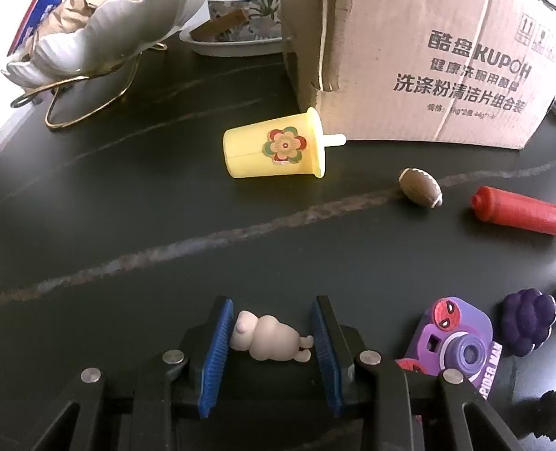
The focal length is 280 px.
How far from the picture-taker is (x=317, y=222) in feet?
0.52

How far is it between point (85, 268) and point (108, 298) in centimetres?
3.0

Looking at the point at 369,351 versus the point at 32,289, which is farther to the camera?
the point at 32,289

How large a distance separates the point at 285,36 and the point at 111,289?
0.837ft

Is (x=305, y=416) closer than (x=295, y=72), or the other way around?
(x=305, y=416)

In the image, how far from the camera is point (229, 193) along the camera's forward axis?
0.561 feet

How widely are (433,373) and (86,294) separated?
18.2cm

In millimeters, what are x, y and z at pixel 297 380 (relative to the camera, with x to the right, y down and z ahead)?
(9, 68, 111)

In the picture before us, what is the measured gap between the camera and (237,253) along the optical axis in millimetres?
147

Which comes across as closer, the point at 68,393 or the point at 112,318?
the point at 68,393

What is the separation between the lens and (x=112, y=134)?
0.721 feet

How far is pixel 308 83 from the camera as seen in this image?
16.4cm

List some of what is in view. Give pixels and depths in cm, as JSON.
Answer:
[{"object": "pale figurine", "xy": [270, 337], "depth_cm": 10.7}]

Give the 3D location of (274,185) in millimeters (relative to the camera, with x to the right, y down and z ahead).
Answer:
(-2, -25, 174)

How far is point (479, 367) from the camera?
84 mm

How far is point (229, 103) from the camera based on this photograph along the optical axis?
232mm

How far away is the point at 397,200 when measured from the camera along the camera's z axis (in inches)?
6.50

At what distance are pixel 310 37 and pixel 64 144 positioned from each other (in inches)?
10.18
